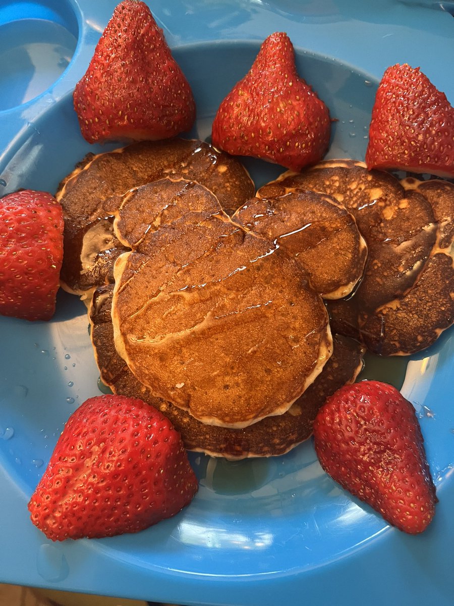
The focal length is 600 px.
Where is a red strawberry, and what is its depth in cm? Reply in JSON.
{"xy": [112, 472], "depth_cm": 15.2}
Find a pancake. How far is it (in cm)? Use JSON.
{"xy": [213, 435], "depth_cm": 17.0}
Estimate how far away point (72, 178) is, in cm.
18.4
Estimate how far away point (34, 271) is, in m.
0.164
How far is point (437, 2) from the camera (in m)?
0.176
